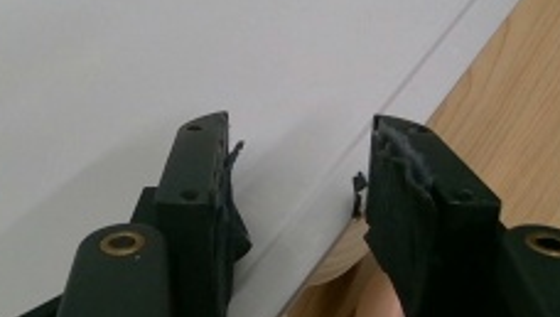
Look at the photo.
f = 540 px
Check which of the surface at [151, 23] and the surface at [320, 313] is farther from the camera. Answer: surface at [320, 313]
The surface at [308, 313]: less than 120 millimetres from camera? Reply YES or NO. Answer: NO
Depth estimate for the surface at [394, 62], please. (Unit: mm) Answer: 133
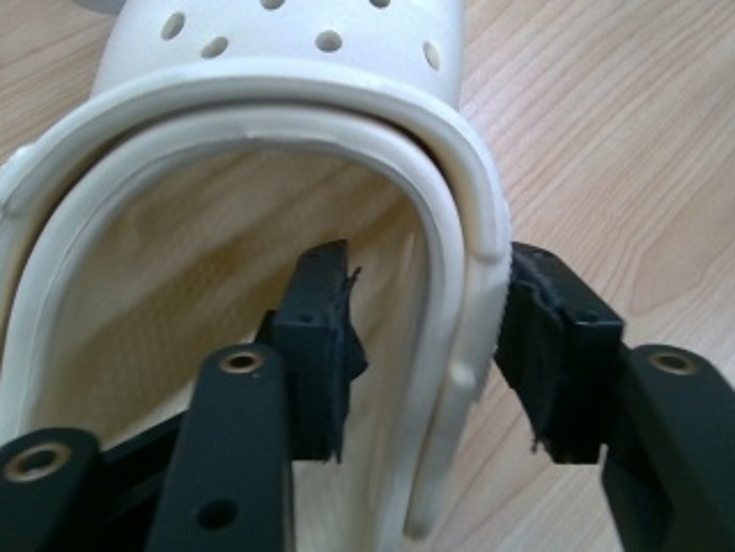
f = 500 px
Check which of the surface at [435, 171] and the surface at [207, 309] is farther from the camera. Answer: surface at [207, 309]
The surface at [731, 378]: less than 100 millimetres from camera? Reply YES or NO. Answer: NO
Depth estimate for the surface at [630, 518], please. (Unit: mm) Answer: 70
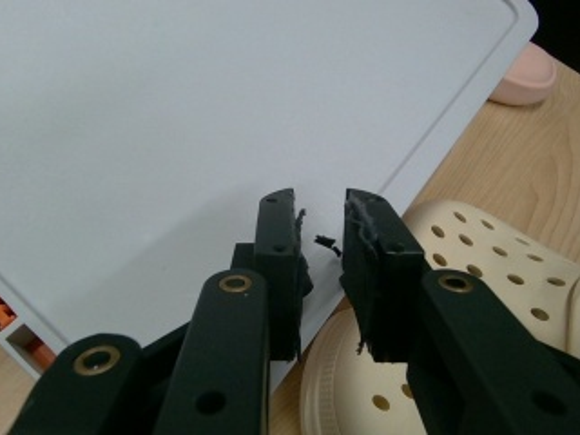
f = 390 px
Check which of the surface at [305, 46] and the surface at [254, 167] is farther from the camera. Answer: surface at [305, 46]
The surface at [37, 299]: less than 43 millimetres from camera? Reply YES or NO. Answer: NO
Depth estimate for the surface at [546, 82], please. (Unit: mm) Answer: 408
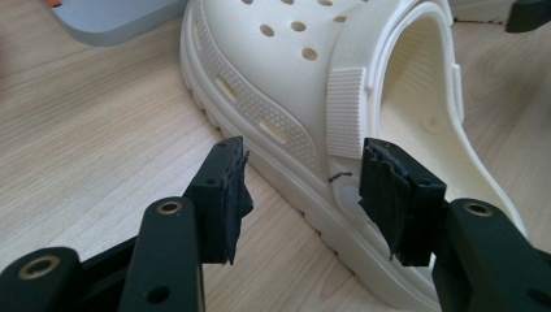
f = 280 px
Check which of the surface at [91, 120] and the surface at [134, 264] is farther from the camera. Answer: surface at [91, 120]
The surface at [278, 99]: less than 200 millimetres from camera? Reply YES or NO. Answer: YES
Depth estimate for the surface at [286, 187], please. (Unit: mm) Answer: 168
